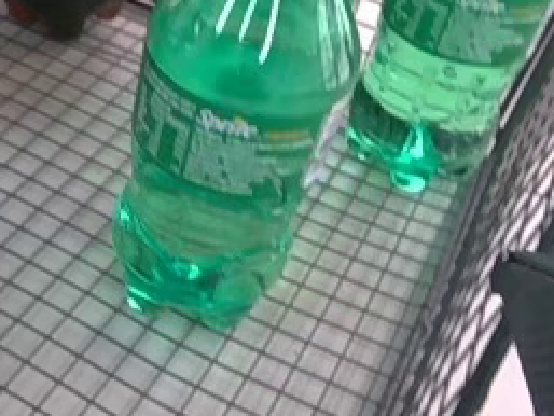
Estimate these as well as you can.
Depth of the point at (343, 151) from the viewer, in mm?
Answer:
398 mm
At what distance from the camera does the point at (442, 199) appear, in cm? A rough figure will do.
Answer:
39 cm
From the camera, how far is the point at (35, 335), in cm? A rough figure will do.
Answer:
29 cm
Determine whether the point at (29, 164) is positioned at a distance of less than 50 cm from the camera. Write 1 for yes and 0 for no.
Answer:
1
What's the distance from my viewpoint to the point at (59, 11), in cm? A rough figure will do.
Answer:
39 cm
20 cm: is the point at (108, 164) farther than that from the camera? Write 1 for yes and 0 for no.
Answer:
1
